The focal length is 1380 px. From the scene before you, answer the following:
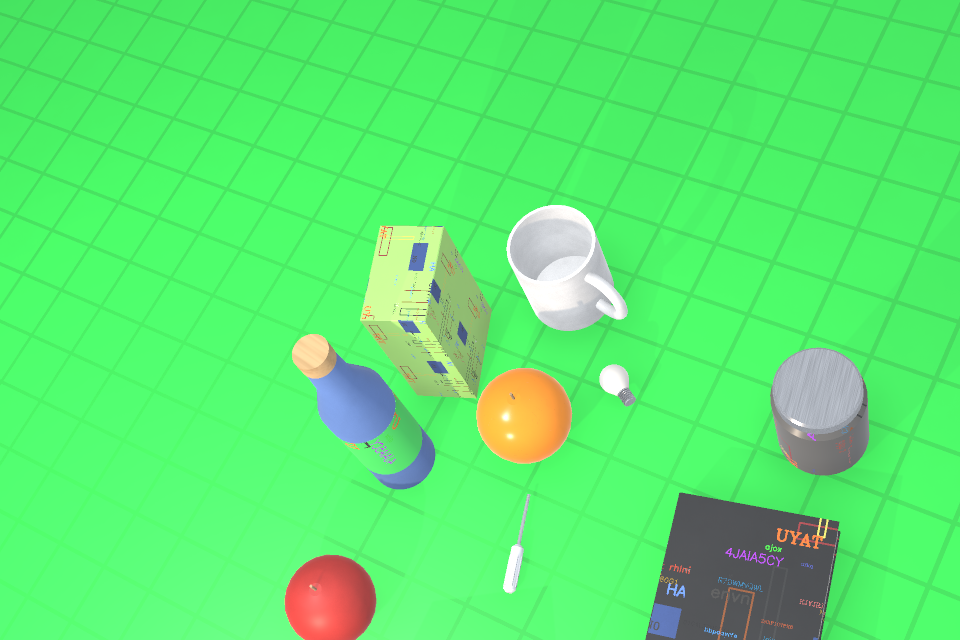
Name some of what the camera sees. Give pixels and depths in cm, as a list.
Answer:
- jar (820, 411): 105.5 cm
- bulb (617, 383): 120.0 cm

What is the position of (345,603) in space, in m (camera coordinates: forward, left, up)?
(1.132, 0.111, -0.233)

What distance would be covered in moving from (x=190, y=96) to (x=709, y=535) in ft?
2.510

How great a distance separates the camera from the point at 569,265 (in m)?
1.286

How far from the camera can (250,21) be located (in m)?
1.536

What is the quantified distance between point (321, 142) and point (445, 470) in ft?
1.316

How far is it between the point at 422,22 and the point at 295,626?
664 mm

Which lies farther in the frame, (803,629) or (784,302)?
(784,302)

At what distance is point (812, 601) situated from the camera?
1.070 metres

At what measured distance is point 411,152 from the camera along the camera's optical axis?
139.7 centimetres

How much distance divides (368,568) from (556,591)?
0.561 feet

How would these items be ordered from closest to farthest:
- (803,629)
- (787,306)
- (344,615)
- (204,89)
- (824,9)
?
(803,629)
(344,615)
(787,306)
(824,9)
(204,89)

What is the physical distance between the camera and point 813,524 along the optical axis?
1096mm

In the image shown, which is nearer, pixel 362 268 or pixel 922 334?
pixel 922 334

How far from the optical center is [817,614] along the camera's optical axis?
1.065 meters

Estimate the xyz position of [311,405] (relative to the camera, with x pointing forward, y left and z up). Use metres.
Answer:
(1.297, 0.159, -0.080)

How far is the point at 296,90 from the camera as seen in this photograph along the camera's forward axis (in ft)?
4.835

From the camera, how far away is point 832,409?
1053 millimetres
